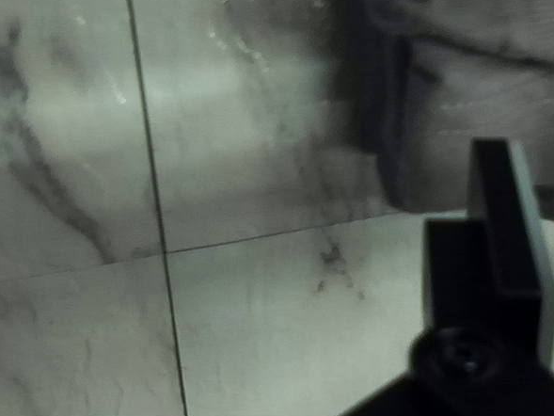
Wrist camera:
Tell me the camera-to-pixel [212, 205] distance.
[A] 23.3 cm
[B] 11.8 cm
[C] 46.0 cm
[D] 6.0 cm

[A]

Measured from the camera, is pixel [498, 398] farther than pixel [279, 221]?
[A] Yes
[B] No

[B]

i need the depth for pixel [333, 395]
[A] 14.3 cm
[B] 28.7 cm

[B]

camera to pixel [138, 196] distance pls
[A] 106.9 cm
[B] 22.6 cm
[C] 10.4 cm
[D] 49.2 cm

[B]

